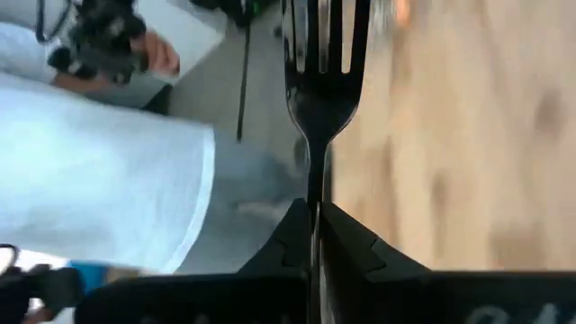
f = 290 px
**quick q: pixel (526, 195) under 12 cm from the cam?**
no

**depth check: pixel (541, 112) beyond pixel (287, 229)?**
yes

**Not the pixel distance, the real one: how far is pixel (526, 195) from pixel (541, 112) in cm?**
8.0

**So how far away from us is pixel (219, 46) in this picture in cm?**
310.9

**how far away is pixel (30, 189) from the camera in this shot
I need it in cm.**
52.2

